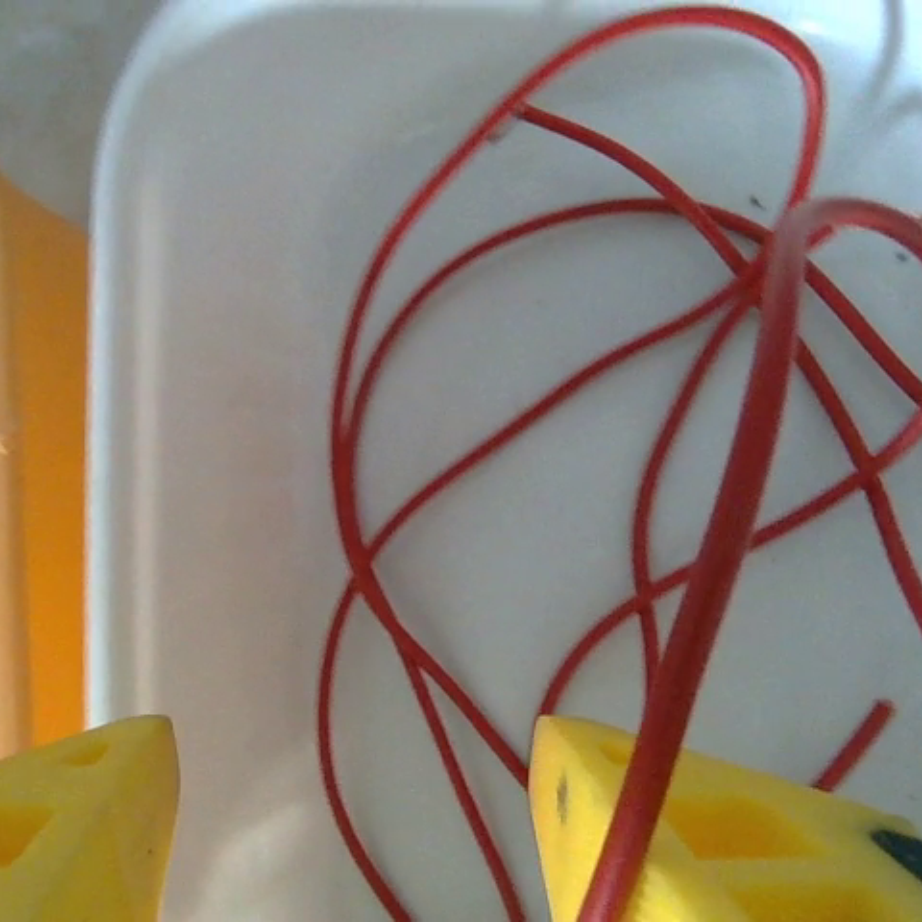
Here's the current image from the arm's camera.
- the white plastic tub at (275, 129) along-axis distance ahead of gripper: 113 mm
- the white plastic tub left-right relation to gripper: left
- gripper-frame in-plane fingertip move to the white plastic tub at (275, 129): left: 17 mm; up: 68 mm
